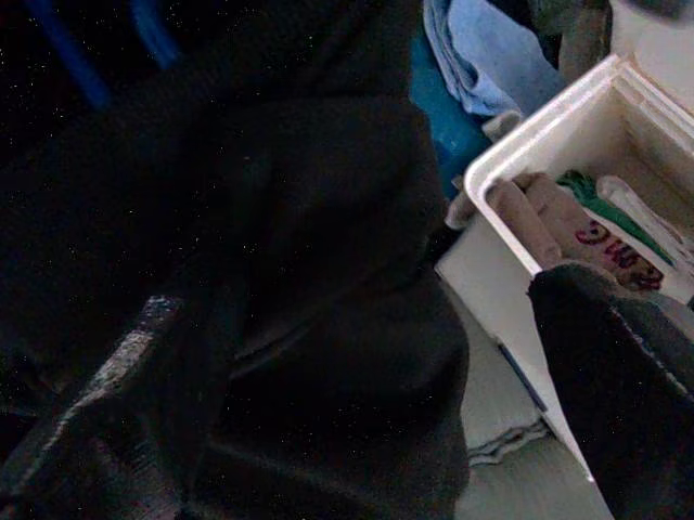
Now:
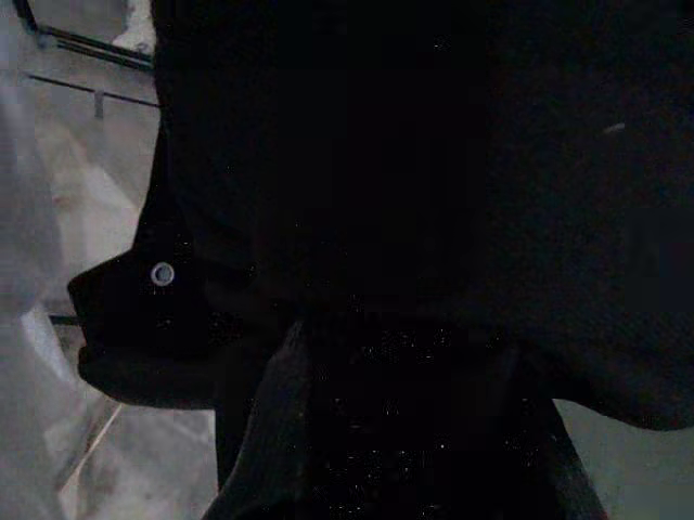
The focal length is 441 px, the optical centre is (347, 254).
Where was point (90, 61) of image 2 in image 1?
out of view
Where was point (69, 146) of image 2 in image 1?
out of view
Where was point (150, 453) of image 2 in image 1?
out of view
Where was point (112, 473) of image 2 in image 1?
out of view
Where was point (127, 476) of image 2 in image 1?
out of view
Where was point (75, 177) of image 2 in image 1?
out of view
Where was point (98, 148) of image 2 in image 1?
out of view
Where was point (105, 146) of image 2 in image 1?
out of view
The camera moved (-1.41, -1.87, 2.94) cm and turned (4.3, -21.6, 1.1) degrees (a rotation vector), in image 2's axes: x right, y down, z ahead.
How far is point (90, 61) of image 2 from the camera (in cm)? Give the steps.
Same point in image 1: out of view, so can't triangulate
Depth ≈ 98.8 cm
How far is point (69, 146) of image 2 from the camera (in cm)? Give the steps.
Same point in image 1: out of view, so can't triangulate
Depth ≈ 87.5 cm
